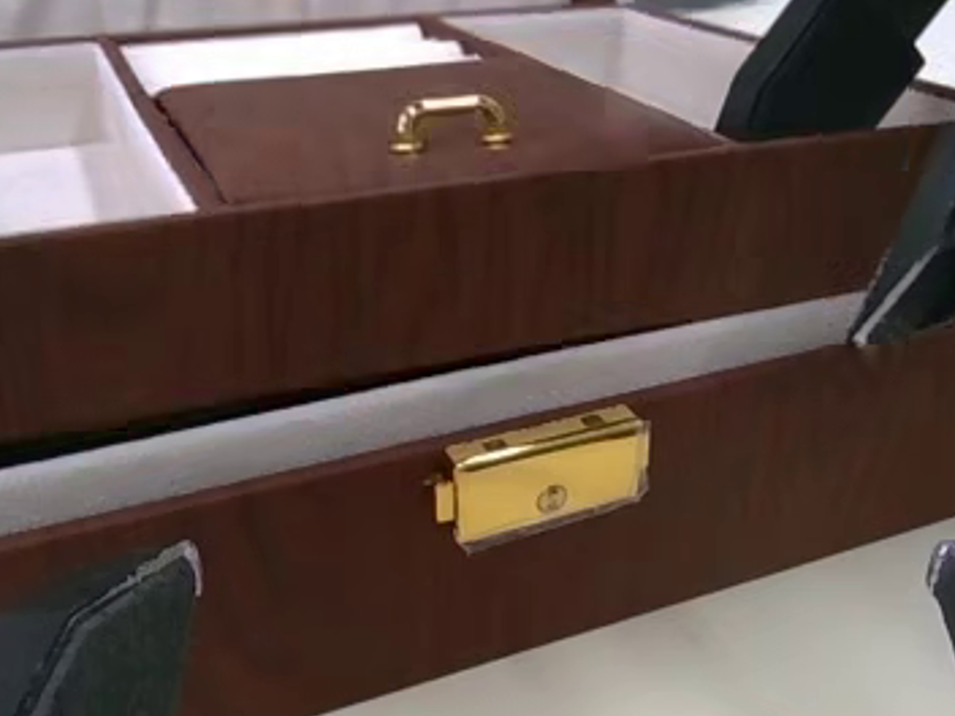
Taking its longest dimension, the gold clasp near (524, 481) measures about 35 millimeters.
From the look of it, the gold clasp near (524, 481) is 165 millimeters from the camera.
The depth at the shallow brown-sided tray near (345, 598) is 171 millimeters.
